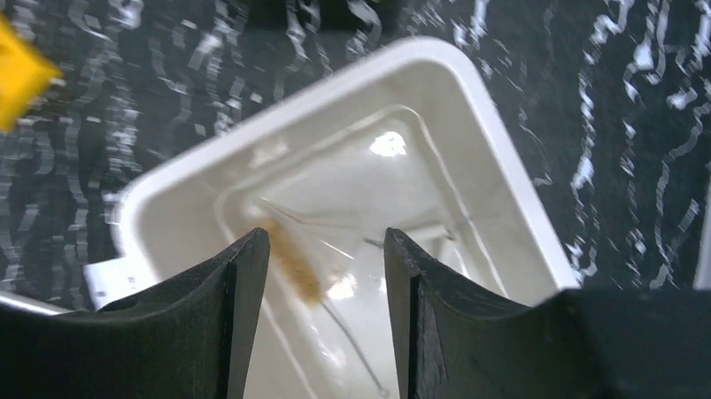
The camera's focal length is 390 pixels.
Operator: Which horizontal direction in the frame leads the tan bristle brush near (287, 255) to the white rectangular plastic tub near (413, 91)?
Robot: Right
Operator: The white rectangular plastic tub near (413, 91) is the goal: which vertical direction on screen gets the tan bristle brush near (287, 255) there?
Robot: Up
